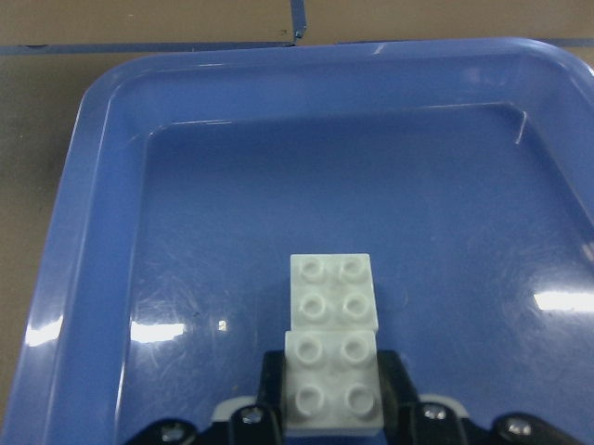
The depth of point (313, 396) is 0.141 m.
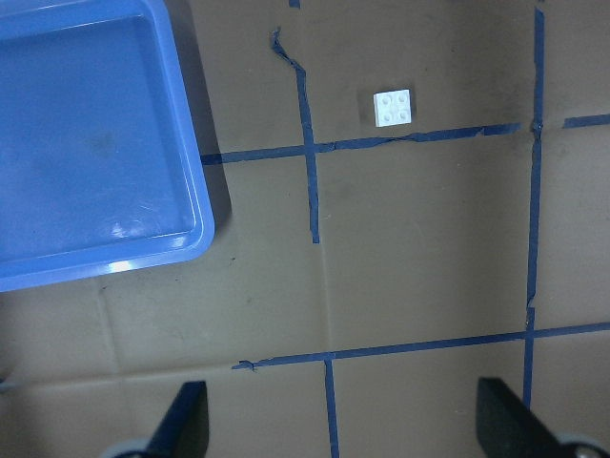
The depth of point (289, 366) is 0.520 m.
